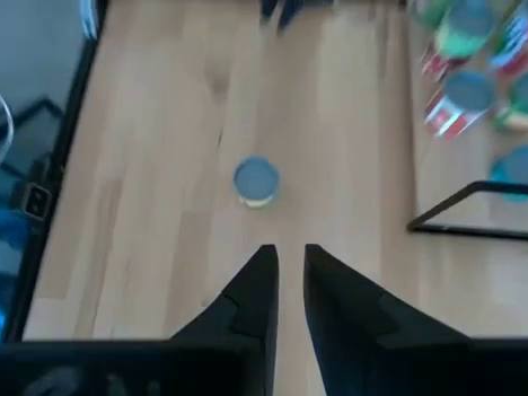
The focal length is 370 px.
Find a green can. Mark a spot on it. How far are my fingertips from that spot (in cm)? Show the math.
Where the fingertips would meet: at (285, 262), depth ≈ 10.9 cm
Green can: at (465, 32), depth ≈ 45.8 cm
Forward = object depth - fingertip depth = 45.8 - 10.9 = 34.9 cm
Right of the fingertips ≈ 26.3 cm
Down from the fingertips ≈ -23.2 cm
Straight-line distance = √(forward² + right² + down²) = √(34.9² + 26.3² + (-23.2)²) = 49.5 cm
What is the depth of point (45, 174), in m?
0.539
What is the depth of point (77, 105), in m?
0.593
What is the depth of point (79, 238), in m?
0.526
